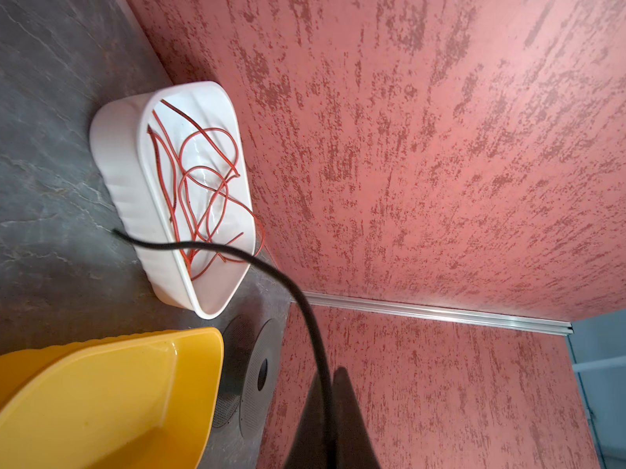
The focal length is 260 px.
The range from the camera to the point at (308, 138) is 37.6cm.
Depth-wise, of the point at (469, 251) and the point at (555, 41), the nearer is the point at (555, 41).
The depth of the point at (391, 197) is 44.5cm.
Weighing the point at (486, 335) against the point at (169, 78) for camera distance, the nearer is the point at (169, 78).
